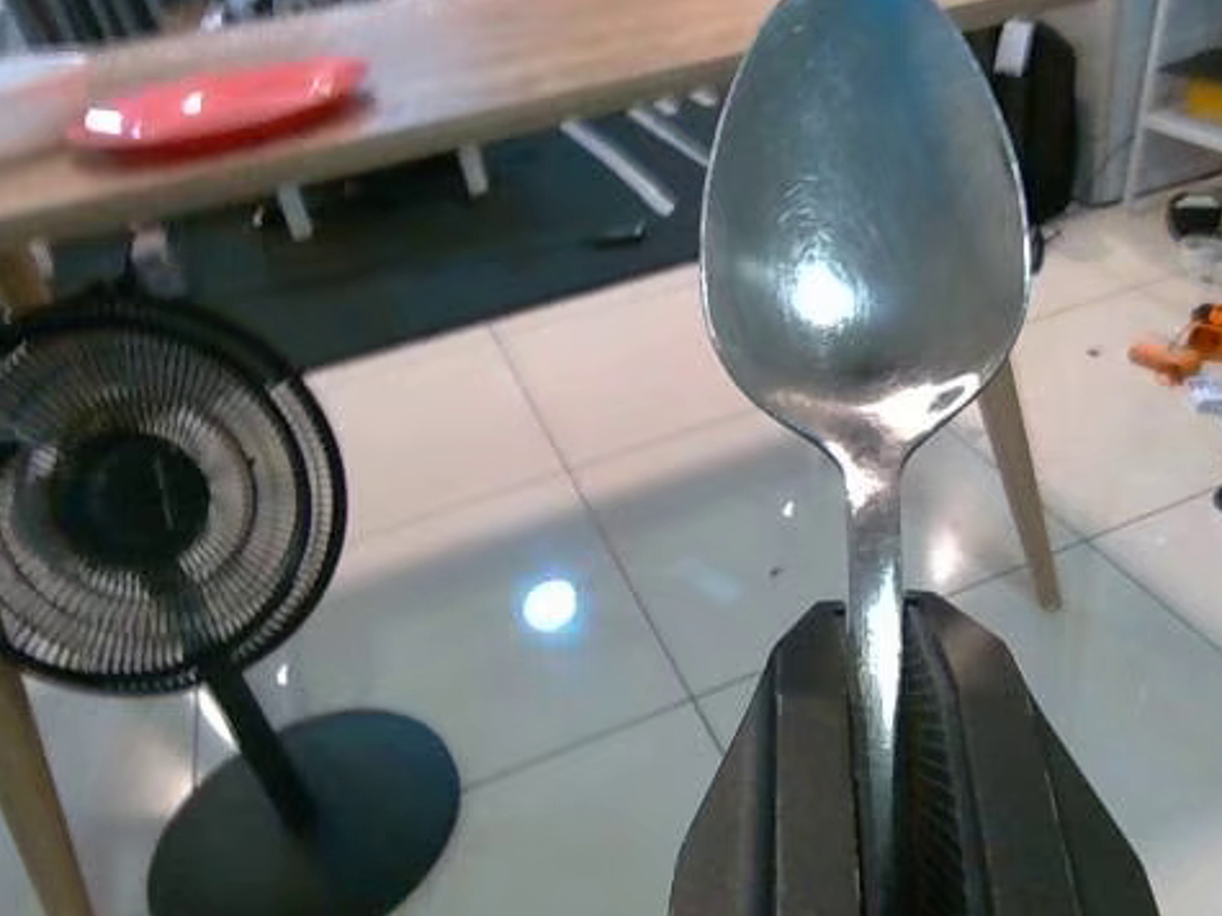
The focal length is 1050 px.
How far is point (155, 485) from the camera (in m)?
0.802
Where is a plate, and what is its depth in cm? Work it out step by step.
Location: (279, 109)
Endpoints: (66, 131), (352, 93)
Apparent size = √((352 − 66)² + (131 − 93)²) = 289 px
Real size ≈ 19.1 cm
Distance = focal length × real size ÷ apparent size = 1050 × 19.1 ÷ 289 = 69.4 cm
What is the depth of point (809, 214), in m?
0.127
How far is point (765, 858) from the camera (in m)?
0.070
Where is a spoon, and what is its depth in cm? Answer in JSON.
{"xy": [863, 238], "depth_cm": 12.4}
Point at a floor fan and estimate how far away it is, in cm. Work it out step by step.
Location: (142, 472)
Endpoints: (16, 324), (393, 907)
Apparent size = √((393 − 16)² + (907 − 324)²) = 694 px
Real size ≈ 57.9 cm
Distance = focal length × real size ÷ apparent size = 1050 × 57.9 ÷ 694 = 87.6 cm
